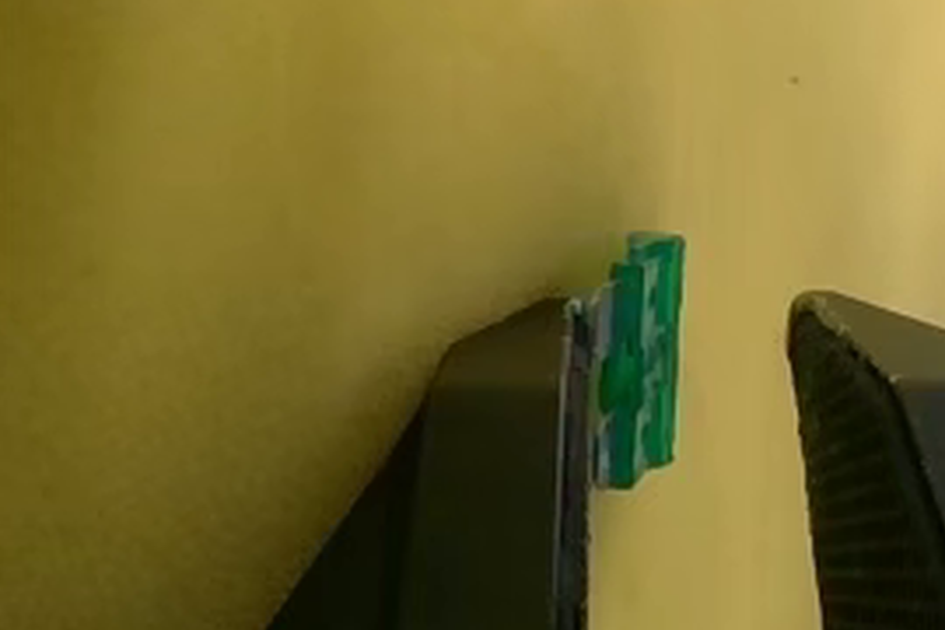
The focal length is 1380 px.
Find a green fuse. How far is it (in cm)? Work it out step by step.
Location: (642, 362)
Opposite edges: (636, 485), (644, 237)
Size in the image = sqrt((644 - 636)^2 + (485 - 237)^2) = 248 px
True size: about 1.9 cm
Distance = focal length * true size / size in the image = 1380 * 1.9 / 248 = 10.6 cm
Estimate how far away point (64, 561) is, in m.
0.064
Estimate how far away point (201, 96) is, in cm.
6.9
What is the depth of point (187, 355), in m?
0.069
